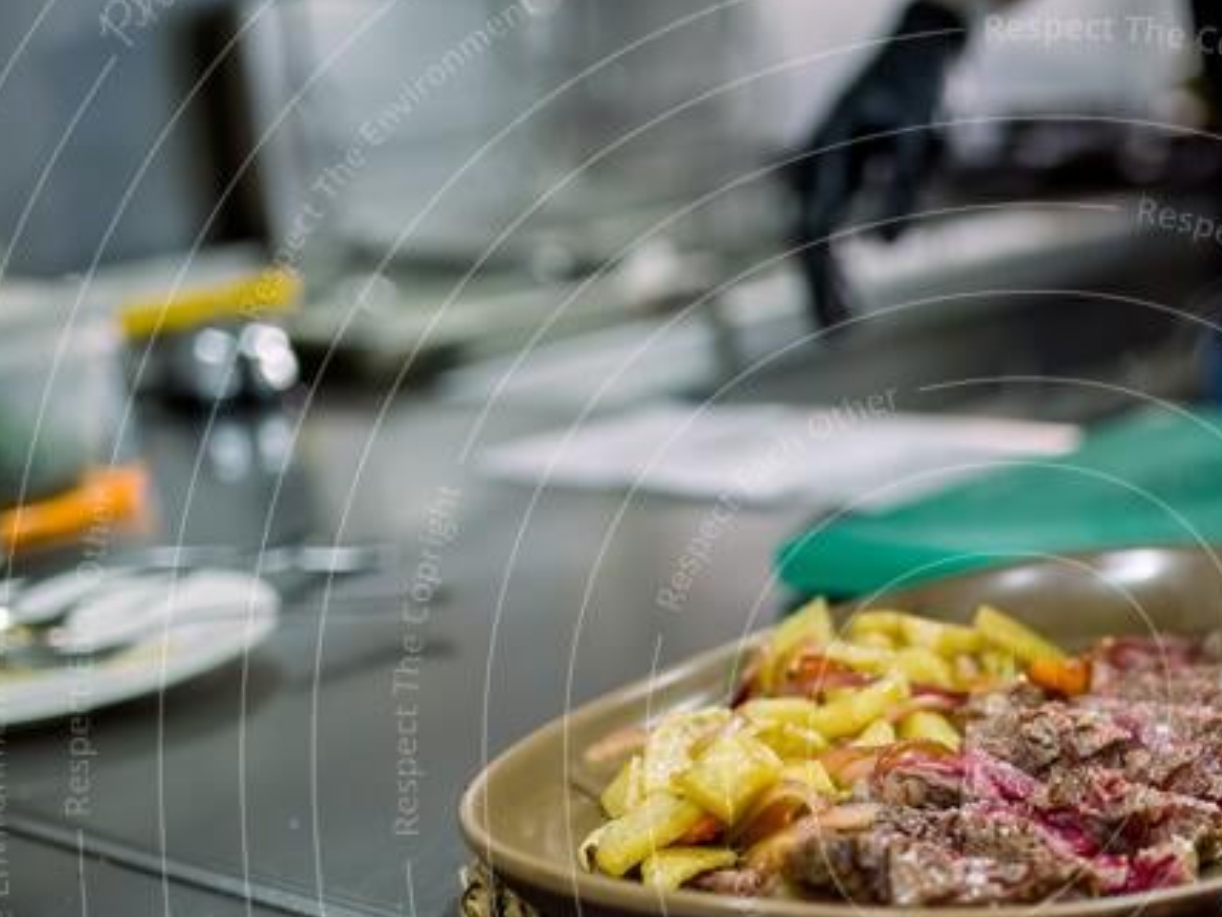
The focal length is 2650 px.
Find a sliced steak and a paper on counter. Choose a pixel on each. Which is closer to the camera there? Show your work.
Sliced steak: pixel (1083, 781), depth ≈ 76.0 cm
Paper on counter: pixel (779, 451), depth ≈ 138.1 cm
Depths: 76.0 < 138.1
Answer: sliced steak
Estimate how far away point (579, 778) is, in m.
0.829
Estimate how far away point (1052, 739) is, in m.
0.782
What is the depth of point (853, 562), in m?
1.077
